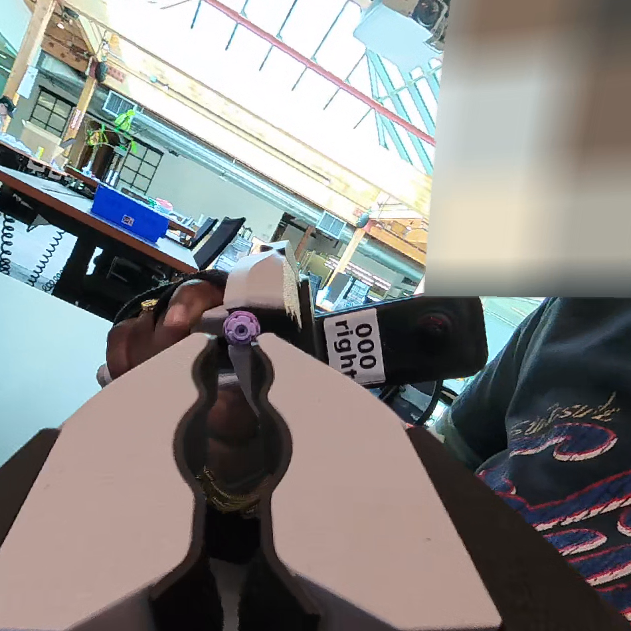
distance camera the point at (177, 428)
approximately 0.090 m
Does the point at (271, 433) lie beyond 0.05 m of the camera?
yes
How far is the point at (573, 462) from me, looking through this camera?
approximately 0.262 m
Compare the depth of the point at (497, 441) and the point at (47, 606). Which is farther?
the point at (497, 441)
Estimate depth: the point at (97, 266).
approximately 2.212 m
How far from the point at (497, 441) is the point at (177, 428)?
approximately 0.321 m
